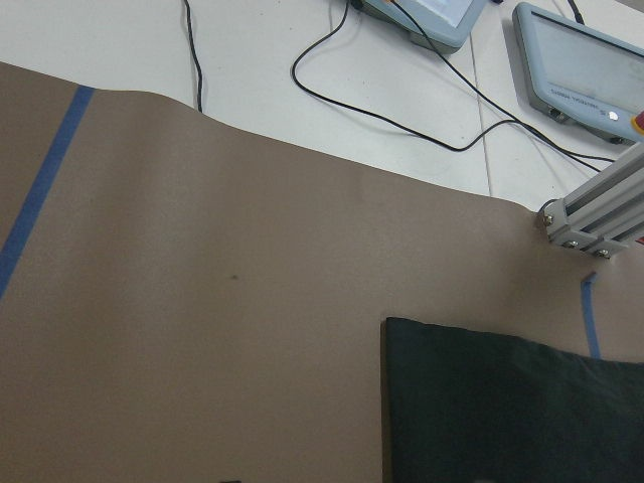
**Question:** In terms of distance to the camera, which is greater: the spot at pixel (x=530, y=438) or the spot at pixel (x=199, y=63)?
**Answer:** the spot at pixel (x=199, y=63)

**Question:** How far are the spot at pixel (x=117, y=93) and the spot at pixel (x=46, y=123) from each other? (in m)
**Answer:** around 0.050 m

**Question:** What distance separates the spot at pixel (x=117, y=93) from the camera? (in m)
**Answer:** around 0.320 m

